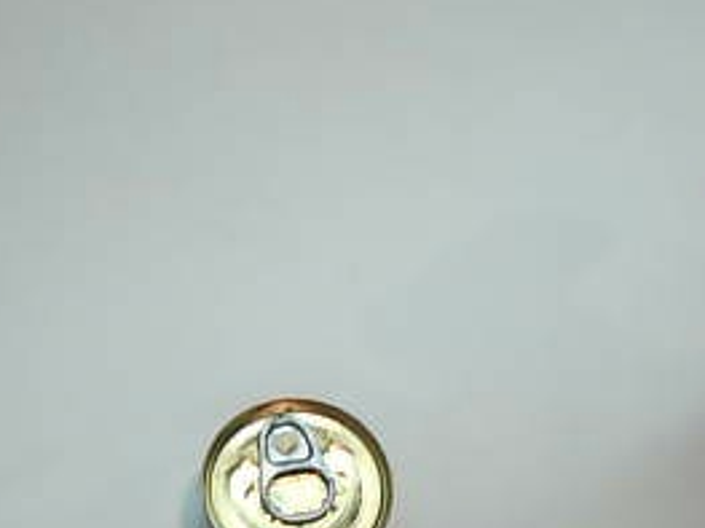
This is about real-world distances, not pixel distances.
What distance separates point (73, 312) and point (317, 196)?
3.88 inches

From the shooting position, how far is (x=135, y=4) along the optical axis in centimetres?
48.9

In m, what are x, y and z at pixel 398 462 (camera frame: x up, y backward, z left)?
(-0.063, -0.386, -0.015)

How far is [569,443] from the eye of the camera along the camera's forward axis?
15.67 inches

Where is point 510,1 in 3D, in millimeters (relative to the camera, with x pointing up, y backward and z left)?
(109, -514, -65)

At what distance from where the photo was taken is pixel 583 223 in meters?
0.452

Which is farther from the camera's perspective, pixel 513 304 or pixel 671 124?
pixel 671 124

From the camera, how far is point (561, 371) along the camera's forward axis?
414 mm

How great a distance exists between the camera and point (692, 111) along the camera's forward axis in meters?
0.489

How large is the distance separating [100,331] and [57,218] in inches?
1.93

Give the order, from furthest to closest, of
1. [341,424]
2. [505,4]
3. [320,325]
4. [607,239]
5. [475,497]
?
[505,4]
[607,239]
[320,325]
[475,497]
[341,424]

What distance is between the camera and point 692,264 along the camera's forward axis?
0.447 m

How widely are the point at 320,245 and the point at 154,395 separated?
0.273 ft

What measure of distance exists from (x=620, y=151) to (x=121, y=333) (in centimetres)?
20.4

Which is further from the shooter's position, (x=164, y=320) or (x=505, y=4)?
(x=505, y=4)

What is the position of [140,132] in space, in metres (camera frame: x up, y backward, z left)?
(0.049, -0.452, 0.079)

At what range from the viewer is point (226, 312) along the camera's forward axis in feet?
1.351

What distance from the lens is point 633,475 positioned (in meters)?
0.394

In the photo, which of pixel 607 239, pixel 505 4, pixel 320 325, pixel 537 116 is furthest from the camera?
pixel 505 4

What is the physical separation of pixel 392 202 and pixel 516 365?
0.078m

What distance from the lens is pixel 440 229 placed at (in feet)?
1.452

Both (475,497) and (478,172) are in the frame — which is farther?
(478,172)

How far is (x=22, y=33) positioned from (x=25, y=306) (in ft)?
0.411
